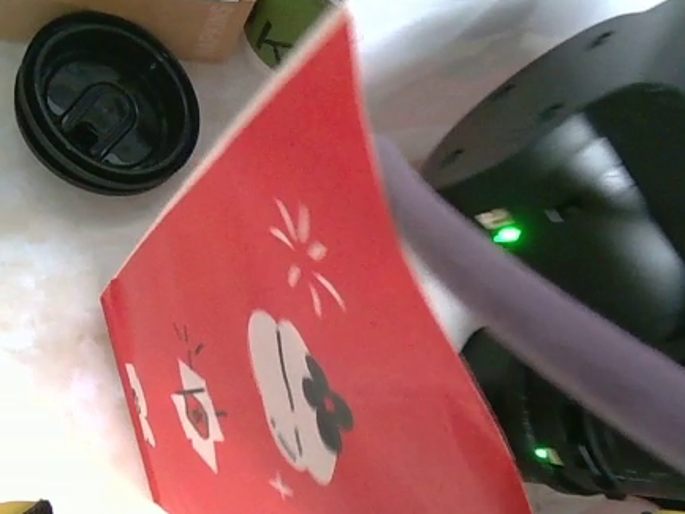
Prompt: What depth does the camera see the spot at [133, 35] at? Use a full sentence.
Response: The estimated depth of the spot at [133, 35] from the camera is 33.1 cm.

Prompt: depth of the spot at [280, 51]
Use a full sentence.
Response: The z-distance from the camera to the spot at [280, 51] is 37.7 cm.

Prompt: Which lies at a shorter distance from the camera: the spot at [244, 27] or the spot at [568, 313]? Use a full sentence.
Response: The spot at [244, 27] and the spot at [568, 313] differ in depth, and the closer of them is the spot at [568, 313].

Prompt: What distance is there between the spot at [54, 149] and the spot at [133, 35]? Use a full sentence.
Response: As the crow flies, the spot at [54, 149] to the spot at [133, 35] is 7.7 cm.

Prompt: The spot at [302, 407] — depth? Use a full sentence.
Response: Seen from the camera, the spot at [302, 407] lies at a depth of 13.6 cm.

